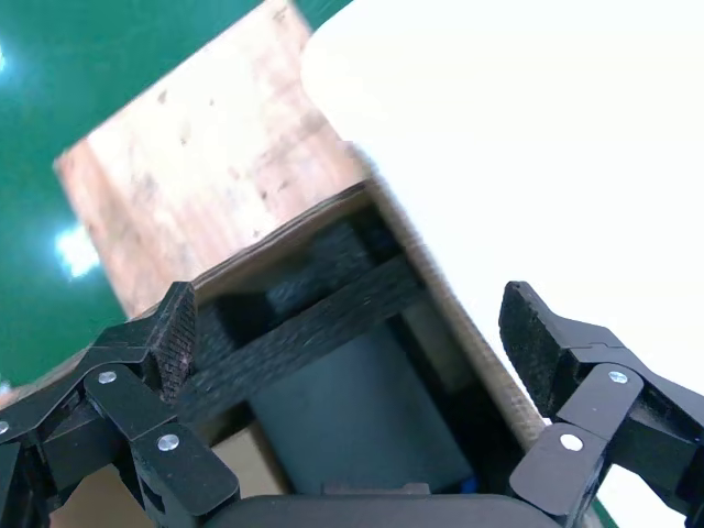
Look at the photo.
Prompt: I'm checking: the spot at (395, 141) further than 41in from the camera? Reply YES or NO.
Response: NO

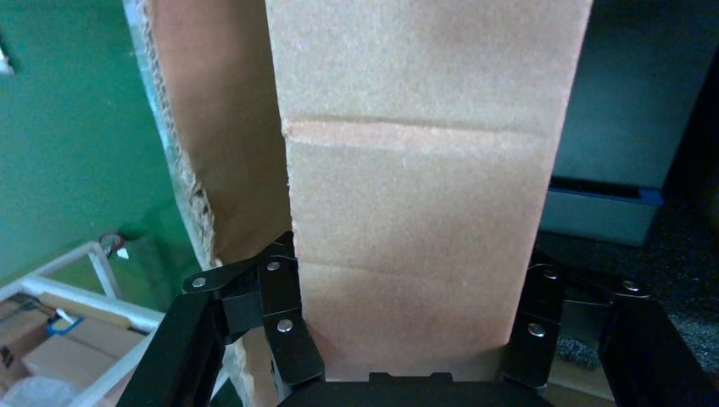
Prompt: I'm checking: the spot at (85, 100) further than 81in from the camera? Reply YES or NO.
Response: NO

